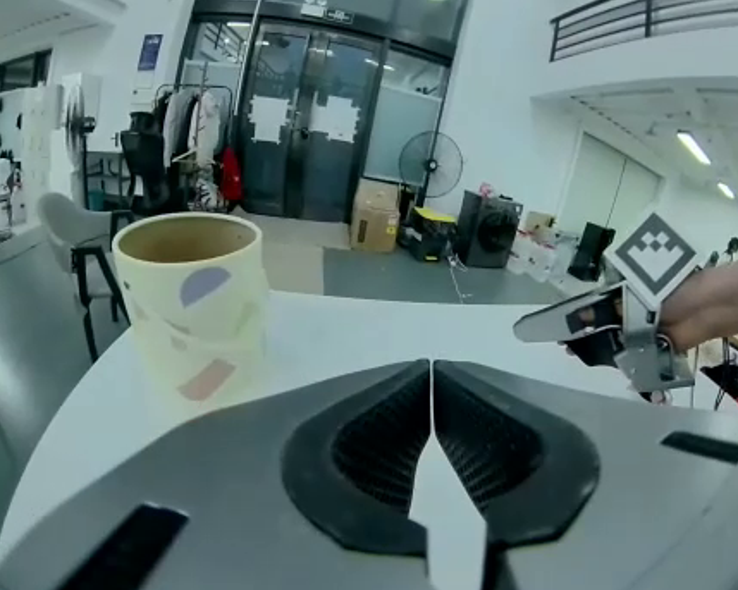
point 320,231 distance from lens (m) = 3.13
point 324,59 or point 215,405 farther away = point 324,59
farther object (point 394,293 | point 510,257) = point 510,257
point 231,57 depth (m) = 2.31
